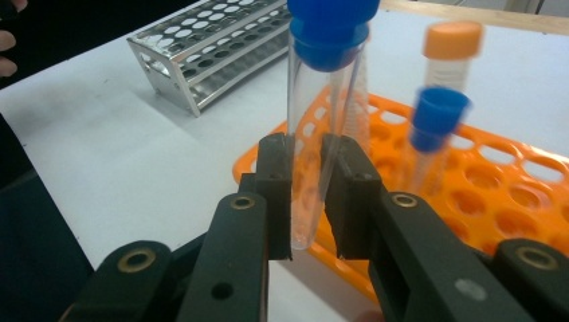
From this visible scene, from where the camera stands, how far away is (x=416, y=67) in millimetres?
332

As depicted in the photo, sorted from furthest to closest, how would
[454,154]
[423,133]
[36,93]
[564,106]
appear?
[36,93] > [564,106] > [454,154] > [423,133]

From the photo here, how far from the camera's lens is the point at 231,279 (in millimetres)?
51

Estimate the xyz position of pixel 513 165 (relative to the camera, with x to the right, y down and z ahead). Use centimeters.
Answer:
(13.1, 0.3, 16.5)

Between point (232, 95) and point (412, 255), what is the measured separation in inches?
12.62

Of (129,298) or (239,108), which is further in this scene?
(239,108)

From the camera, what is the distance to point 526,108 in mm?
261

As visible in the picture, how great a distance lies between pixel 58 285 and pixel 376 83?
35.0 cm

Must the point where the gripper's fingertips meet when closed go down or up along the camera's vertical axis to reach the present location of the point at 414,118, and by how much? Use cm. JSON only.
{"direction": "up", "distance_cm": 2.1}

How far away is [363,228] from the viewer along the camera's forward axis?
81 millimetres

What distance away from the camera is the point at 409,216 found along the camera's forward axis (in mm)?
69

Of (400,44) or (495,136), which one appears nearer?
(495,136)

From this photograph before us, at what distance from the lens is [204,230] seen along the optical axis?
22.5cm

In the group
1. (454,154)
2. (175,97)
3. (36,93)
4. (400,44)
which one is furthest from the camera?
(36,93)

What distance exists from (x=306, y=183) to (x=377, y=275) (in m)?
0.03

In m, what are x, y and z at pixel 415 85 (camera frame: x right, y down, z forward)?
(0.140, -0.081, 0.310)

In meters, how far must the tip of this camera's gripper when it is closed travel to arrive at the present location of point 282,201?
0.04

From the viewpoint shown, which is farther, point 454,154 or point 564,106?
point 564,106

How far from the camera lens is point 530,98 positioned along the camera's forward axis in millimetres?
268

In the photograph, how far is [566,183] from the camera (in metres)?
0.15

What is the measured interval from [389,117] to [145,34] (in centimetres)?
28.4

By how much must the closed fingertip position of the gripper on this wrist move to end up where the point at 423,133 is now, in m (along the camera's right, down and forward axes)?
(0.039, -0.016, -0.012)

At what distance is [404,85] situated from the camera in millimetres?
313

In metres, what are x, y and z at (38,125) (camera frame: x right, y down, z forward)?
(-0.317, -0.046, 0.374)

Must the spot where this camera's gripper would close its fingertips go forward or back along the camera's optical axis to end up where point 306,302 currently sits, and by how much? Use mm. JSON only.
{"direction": "forward", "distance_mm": 64}

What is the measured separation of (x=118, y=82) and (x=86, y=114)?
0.07 metres

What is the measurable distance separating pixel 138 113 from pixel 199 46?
12.5cm
